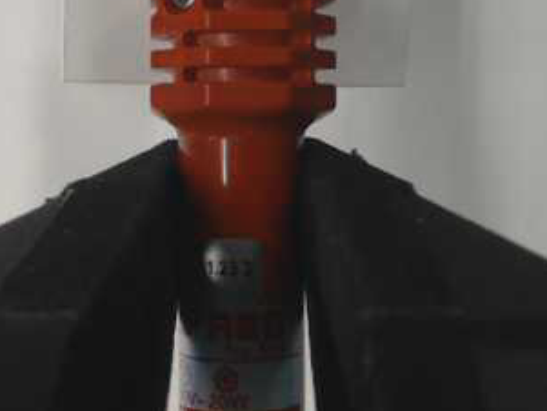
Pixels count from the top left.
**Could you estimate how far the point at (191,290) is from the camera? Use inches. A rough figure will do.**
6 inches

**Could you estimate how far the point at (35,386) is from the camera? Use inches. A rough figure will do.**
3 inches

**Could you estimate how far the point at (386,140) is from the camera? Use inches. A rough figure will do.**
8 inches

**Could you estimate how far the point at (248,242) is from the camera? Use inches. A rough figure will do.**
6 inches

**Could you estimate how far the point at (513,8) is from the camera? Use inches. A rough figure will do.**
8 inches

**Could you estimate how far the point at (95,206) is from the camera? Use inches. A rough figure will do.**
5 inches

